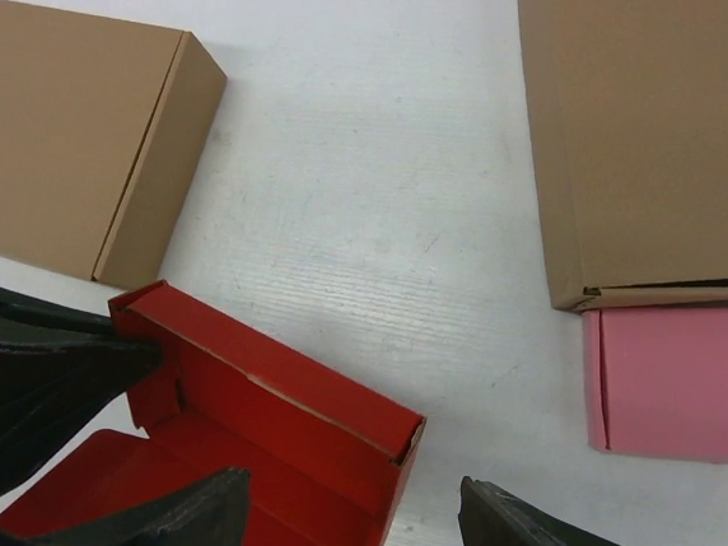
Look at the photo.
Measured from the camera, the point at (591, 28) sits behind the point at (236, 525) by 16.9 cm.
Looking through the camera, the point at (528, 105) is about 33.9 cm away.
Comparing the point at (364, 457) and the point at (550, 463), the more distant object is the point at (550, 463).
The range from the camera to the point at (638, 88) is 26.9 cm.
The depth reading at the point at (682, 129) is 26.2 cm.
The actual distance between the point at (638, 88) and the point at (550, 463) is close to 22.0 cm.
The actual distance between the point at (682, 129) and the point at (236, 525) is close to 27.9 cm.
